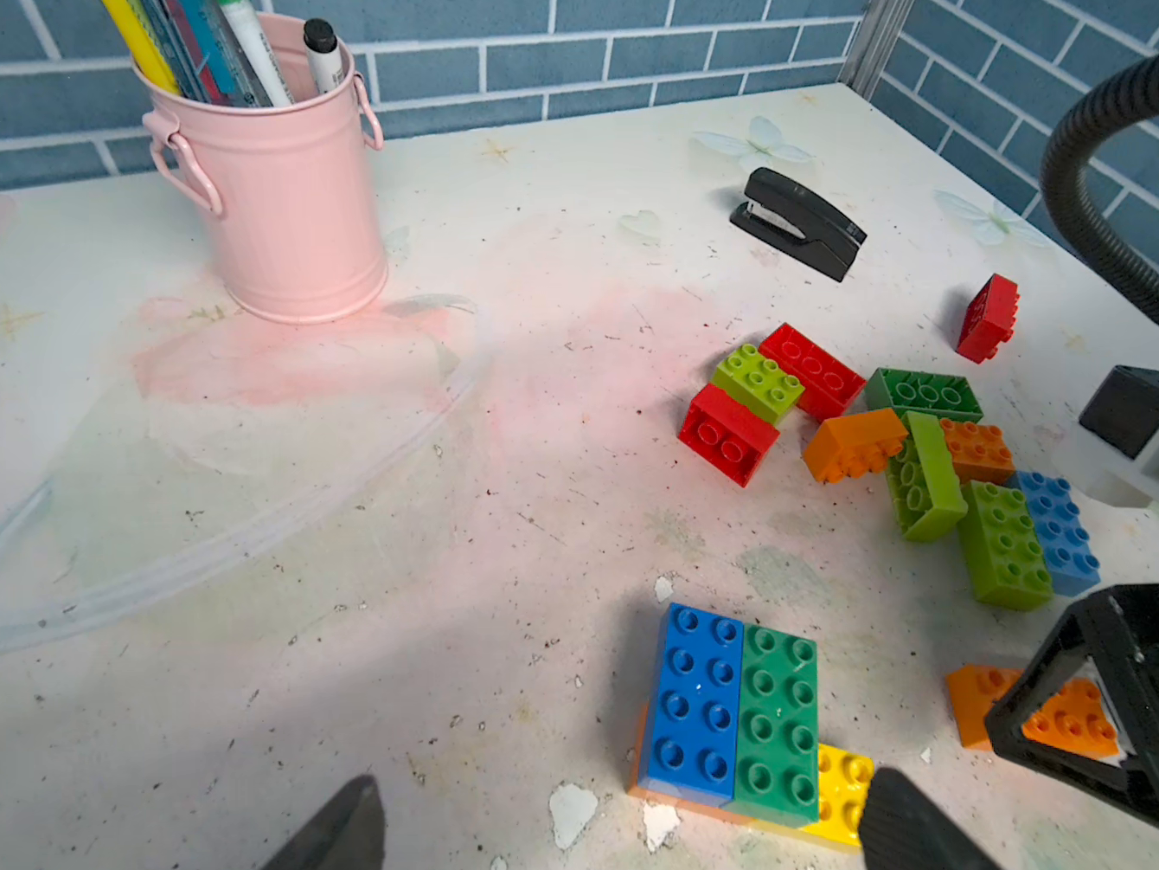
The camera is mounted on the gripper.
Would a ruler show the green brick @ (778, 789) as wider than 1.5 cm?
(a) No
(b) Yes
b
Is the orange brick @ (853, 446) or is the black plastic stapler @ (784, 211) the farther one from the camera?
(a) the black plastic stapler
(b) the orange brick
a
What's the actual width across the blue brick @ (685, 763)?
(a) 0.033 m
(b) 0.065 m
a
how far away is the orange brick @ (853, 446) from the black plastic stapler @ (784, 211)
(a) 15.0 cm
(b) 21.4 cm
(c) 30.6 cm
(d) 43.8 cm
b
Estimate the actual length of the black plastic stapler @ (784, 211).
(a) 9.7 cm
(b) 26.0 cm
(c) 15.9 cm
a
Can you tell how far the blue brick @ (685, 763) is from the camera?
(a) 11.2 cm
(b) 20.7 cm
b
